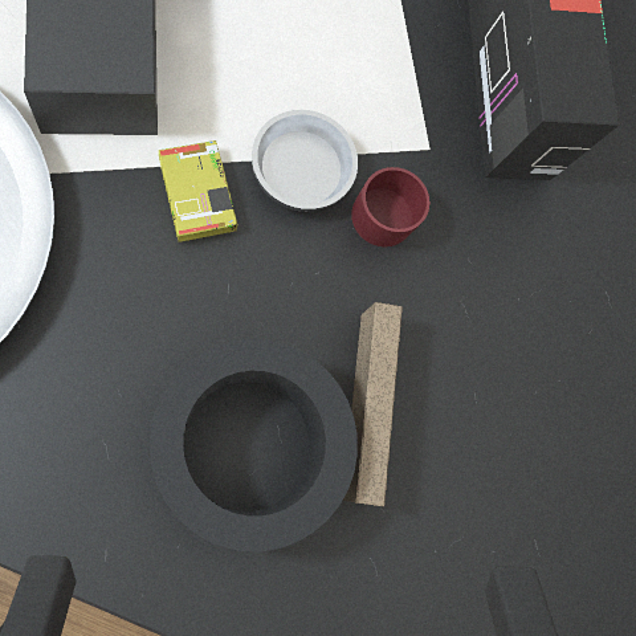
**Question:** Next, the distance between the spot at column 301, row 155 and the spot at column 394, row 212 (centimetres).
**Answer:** 7

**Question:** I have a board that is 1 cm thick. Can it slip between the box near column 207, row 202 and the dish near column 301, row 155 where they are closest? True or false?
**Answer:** true

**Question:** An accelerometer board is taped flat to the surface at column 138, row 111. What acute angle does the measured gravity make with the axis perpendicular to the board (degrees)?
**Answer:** 90

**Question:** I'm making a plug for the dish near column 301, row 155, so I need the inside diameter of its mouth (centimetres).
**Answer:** 6

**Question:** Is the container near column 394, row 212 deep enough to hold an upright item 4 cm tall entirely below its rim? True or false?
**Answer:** false

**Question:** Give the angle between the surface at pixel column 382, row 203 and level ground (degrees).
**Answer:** 0

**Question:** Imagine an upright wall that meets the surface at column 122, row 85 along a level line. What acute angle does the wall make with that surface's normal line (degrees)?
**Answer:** 2

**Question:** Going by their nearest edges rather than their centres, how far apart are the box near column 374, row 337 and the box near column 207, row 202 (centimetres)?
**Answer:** 10

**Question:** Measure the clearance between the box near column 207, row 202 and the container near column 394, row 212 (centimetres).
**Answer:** 8

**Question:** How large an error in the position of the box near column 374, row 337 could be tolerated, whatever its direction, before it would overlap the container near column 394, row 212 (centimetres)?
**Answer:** 5

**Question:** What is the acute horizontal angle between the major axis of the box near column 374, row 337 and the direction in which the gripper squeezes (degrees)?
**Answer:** 83

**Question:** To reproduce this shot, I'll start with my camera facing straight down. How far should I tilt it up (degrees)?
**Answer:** 17

